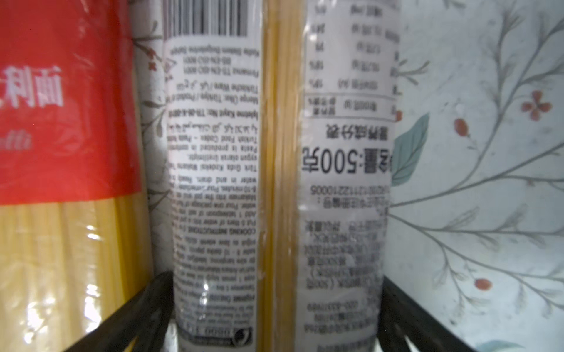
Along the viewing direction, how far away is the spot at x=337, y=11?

Depth: 6.2 centimeters.

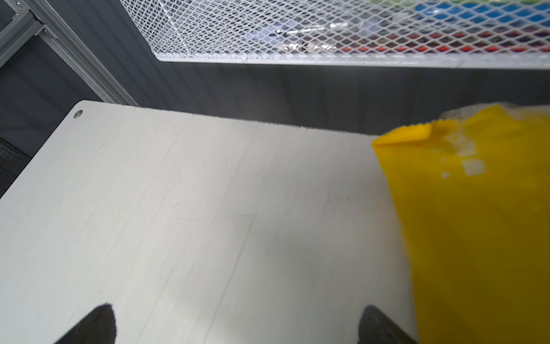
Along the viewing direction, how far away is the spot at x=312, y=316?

Depth: 11.8 centimeters.

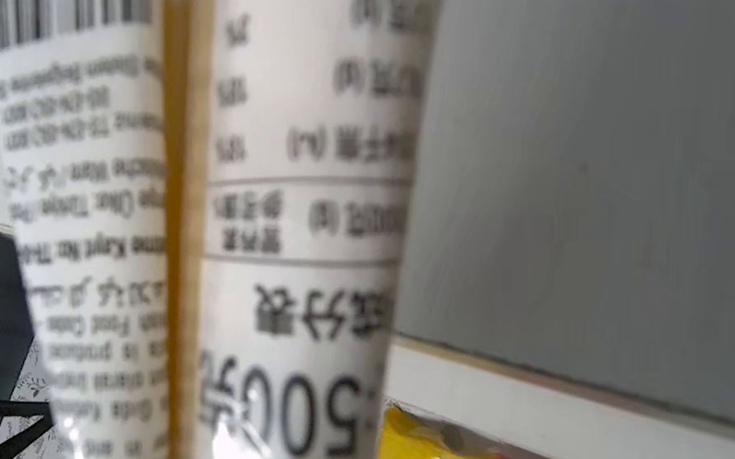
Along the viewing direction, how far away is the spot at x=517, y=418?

Depth: 12.7 centimeters.

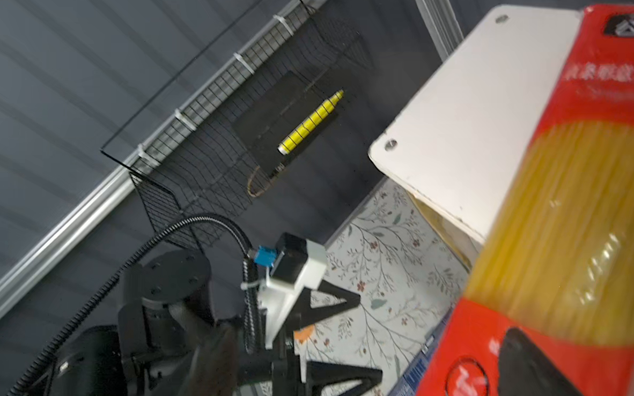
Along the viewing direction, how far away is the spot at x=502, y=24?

Depth: 30.2 centimeters.

